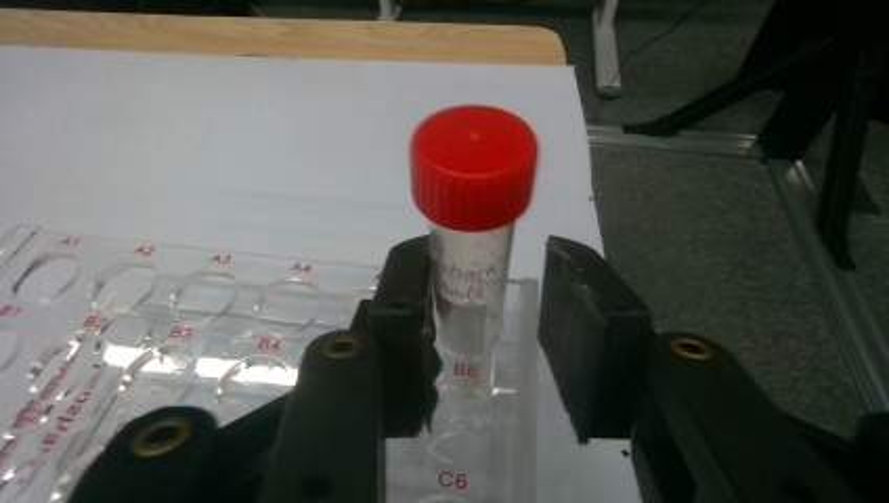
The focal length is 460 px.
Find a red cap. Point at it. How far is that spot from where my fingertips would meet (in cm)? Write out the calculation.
Where the fingertips would meet: pixel (479, 277), depth ≈ 11.2 cm
Red cap: pixel (472, 143), depth ≈ 7.2 cm
Forward = object depth - fingertip depth = 7.2 - 11.2 = -4.0 cm
Right of the fingertips ≈ -0.4 cm
Down from the fingertips ≈ -2.3 cm
Straight-line distance = sqrt(forward^2 + right^2 + down^2) = sqrt((-4.0)^2 + (-0.4)^2 + (-2.3)^2) = 4.6 cm
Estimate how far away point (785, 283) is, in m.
0.924
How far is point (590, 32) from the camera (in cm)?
153.7
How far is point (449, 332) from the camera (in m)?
0.086
